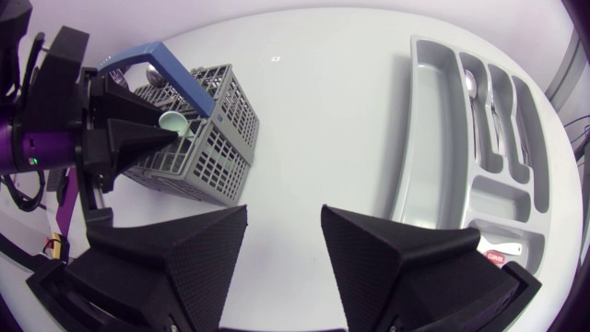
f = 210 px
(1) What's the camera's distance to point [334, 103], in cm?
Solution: Depth: 31.3 cm.
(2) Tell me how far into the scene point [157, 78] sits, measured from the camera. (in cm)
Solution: Somewhere near 23.5 cm.
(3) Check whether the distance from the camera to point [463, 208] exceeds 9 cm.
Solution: yes
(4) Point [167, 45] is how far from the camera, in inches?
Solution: The depth is 26.3 in.
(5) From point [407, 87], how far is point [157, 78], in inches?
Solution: My estimate is 15.1 in.
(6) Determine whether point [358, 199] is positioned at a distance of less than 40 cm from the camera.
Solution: yes
